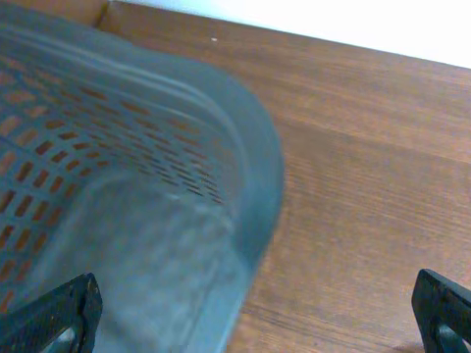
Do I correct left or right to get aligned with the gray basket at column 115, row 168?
Left.
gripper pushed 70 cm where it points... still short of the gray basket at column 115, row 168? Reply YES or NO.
NO.
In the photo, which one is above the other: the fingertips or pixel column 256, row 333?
The fingertips.
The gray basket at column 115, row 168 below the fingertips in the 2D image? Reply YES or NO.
NO.
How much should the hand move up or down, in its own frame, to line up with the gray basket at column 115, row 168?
10.0 cm down.
